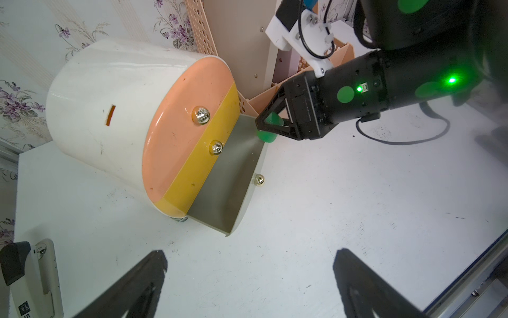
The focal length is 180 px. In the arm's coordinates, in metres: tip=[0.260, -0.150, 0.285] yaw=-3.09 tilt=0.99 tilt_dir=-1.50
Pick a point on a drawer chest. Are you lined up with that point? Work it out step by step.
Drawer chest: at (110, 110)
Spot straight below the gripper: (255, 264)
Error right in the picture ≈ -0.157 m
Error up in the picture ≈ 0.136 m
Picture right, in the arm's axes = (cos(yaw), sin(yaw)) = (cos(-3.09), sin(-3.09)) = (-0.999, -0.052)
Picture up, in the arm's axes = (-sin(yaw), cos(yaw)) = (0.052, -0.999)
Move = error right × picture right + error up × picture up = -0.157 × (-0.999, -0.052) + 0.136 × (0.052, -0.999) = (0.164, -0.128) m
Goal = tip + move = (0.260, -0.150) + (0.164, -0.128) = (0.424, -0.278) m
Distance to move = √(0.164² + (-0.128)²) = 0.208 m
Lined up (within 0.02 m)? 0.208 ≥ 0.02, so no
